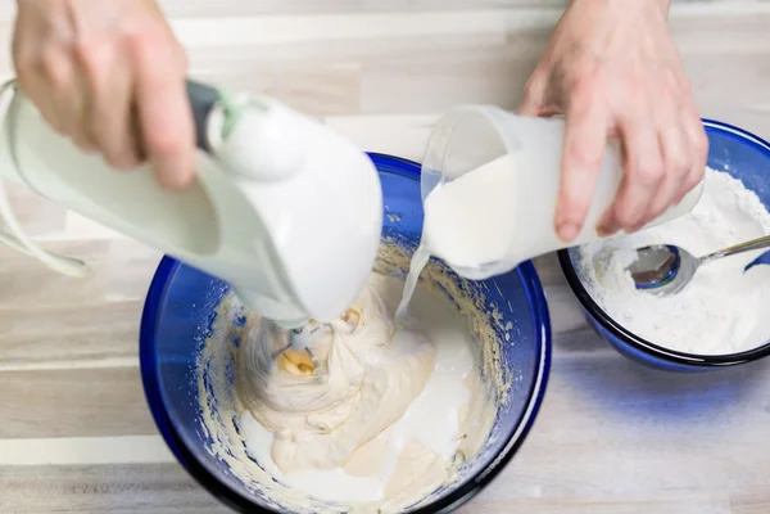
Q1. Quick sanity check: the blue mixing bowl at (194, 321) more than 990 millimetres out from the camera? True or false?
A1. false

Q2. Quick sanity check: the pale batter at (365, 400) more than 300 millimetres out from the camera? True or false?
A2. true

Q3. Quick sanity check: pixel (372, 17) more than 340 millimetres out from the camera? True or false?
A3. true

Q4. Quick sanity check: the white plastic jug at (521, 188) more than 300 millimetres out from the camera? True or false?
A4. true

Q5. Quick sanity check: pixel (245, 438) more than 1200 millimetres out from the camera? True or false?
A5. false

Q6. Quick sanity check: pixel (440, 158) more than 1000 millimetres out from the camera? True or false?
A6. false

